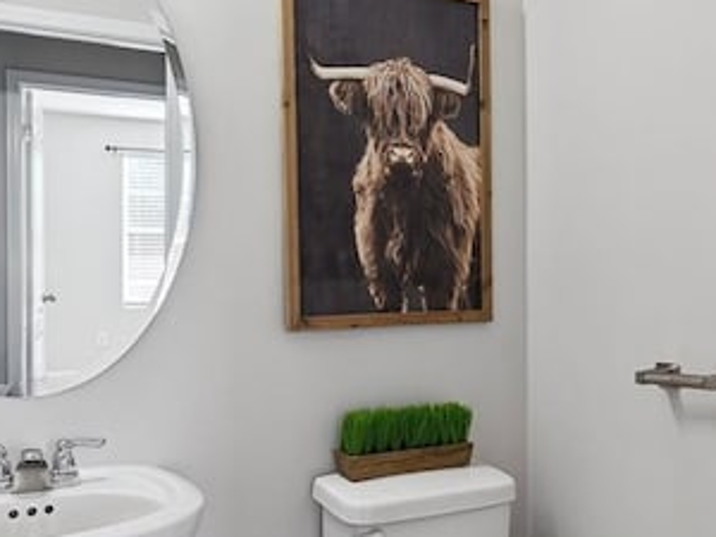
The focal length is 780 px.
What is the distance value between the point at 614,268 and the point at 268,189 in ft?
2.52

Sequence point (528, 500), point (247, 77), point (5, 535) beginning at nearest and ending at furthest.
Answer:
point (5, 535), point (247, 77), point (528, 500)

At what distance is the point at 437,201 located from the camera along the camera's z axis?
186cm

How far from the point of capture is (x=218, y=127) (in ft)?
5.41

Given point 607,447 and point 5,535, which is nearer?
point 5,535

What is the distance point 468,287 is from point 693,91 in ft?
2.23

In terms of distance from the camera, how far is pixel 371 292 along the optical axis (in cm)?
178

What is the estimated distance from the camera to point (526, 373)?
1976 millimetres

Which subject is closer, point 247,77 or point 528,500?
point 247,77

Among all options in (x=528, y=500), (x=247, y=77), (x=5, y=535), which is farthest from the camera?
(x=528, y=500)

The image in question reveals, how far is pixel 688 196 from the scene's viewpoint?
1.49m

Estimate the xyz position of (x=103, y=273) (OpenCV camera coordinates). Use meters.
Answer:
(-0.49, 0.01, 1.57)

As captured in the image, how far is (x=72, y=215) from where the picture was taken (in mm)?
1565

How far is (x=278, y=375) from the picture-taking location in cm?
170

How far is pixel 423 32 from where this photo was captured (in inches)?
72.9

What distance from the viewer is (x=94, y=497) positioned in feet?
4.77

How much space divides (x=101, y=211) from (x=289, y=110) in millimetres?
440

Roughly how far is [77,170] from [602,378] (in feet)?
3.89

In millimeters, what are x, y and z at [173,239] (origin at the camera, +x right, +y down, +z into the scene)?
(-369, -57, 1605)

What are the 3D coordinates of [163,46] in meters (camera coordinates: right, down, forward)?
(-0.38, -0.44, 1.60)

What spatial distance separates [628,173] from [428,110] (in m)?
0.49

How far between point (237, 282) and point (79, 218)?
1.08 feet
